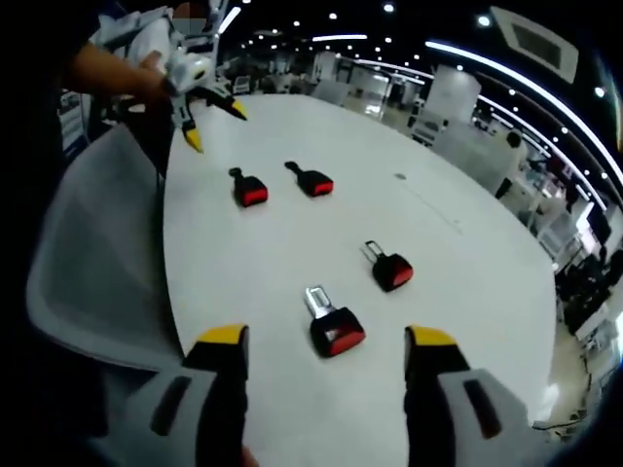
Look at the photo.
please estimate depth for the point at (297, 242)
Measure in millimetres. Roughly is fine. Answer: 308
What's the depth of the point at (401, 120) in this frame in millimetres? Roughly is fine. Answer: 4198
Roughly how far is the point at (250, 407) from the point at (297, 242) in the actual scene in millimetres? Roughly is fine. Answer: 232
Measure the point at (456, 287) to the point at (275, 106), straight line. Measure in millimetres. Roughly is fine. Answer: 1231
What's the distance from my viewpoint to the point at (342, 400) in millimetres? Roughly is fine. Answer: 164
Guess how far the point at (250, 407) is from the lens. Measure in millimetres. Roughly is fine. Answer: 144
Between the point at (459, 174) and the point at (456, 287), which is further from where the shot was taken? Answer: point at (459, 174)
